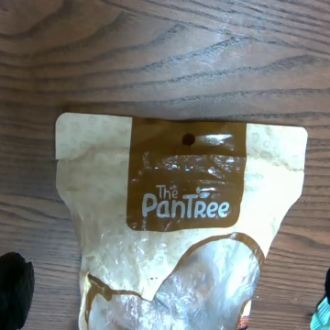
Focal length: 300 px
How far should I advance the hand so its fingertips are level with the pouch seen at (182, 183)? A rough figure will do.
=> 3 inches
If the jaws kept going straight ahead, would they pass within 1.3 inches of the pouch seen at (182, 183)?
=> yes
